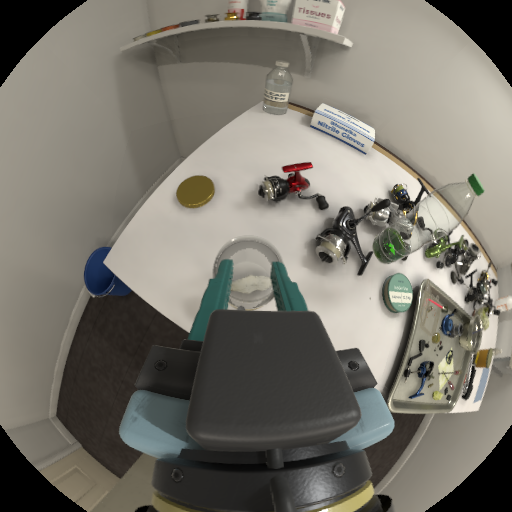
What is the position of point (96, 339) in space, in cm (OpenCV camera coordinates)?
(-110.8, 58.0, 84.8)

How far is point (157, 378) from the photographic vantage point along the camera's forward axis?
1.70 inches

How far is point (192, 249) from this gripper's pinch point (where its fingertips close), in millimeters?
199

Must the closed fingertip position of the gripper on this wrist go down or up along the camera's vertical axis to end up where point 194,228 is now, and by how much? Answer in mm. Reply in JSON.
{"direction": "up", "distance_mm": 65}

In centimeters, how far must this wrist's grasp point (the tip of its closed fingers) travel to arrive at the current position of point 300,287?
17.8

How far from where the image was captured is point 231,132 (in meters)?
0.455

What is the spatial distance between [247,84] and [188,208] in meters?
0.698

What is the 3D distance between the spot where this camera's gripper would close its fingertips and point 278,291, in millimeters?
48

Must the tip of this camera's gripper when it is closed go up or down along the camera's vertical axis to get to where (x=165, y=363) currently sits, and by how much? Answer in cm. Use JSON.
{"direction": "down", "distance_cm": 2.4}

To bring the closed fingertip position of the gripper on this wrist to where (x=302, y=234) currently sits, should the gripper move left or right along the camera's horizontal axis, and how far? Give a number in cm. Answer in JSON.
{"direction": "right", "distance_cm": 9.5}

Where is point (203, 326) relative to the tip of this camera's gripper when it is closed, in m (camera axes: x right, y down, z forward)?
(-0.022, 0.022, -0.086)

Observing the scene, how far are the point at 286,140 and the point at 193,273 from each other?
0.439 m

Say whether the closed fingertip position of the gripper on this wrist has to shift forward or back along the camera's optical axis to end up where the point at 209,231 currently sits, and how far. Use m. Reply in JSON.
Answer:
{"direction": "forward", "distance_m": 0.175}

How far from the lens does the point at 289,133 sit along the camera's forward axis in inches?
18.56

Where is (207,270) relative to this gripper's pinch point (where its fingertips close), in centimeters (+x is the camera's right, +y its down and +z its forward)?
(-8.2, 1.4, 15.0)

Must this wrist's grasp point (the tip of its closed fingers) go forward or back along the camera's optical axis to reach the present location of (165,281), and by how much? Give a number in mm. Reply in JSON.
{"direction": "forward", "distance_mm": 137}

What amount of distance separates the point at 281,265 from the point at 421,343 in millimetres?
436

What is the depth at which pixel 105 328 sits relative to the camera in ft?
2.907

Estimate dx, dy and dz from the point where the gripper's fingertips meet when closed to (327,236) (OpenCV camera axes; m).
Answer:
(0.132, -0.047, 0.146)

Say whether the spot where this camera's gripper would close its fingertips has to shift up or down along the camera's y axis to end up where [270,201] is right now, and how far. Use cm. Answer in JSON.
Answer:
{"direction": "up", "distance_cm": 12.6}
